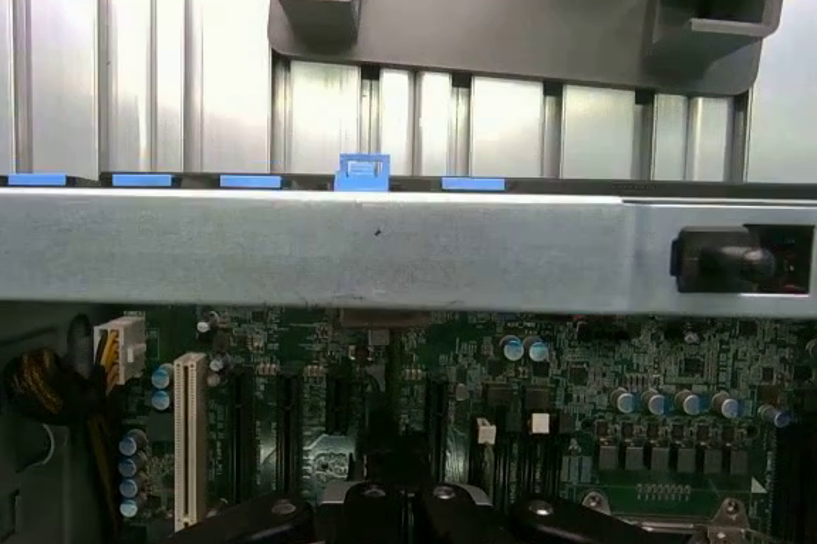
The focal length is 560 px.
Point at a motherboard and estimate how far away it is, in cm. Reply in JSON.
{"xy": [644, 421], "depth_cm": 22.8}
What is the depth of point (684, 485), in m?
0.228
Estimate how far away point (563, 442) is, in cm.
22.1
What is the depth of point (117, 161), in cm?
25.0
